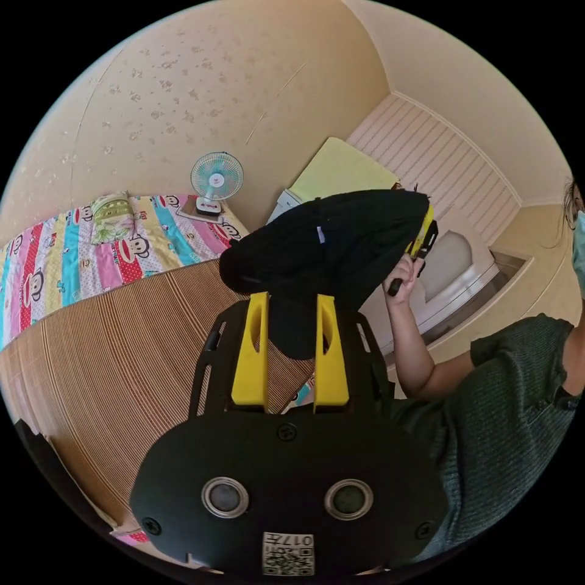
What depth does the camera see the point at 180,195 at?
101.4 cm
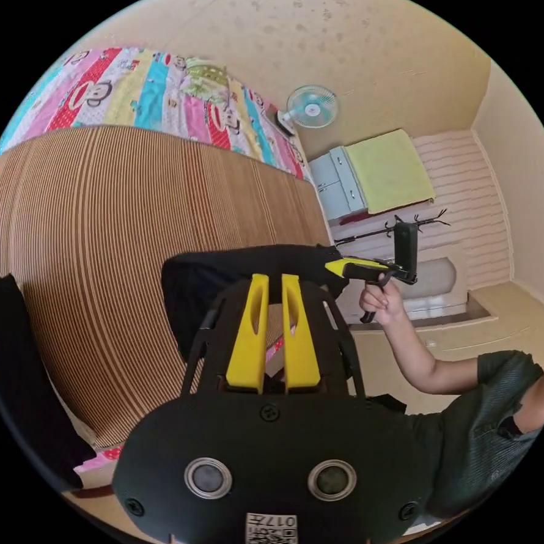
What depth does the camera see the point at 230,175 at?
59.4 cm
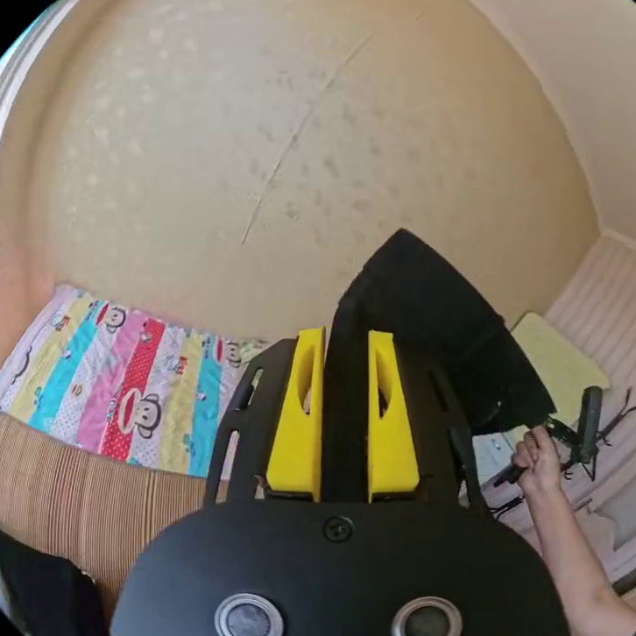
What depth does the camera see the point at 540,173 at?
104.7 cm
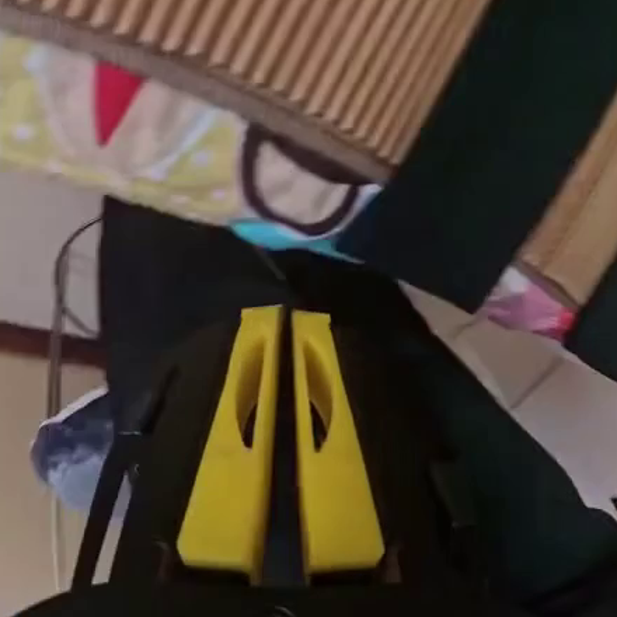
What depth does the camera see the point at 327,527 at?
6.5 cm
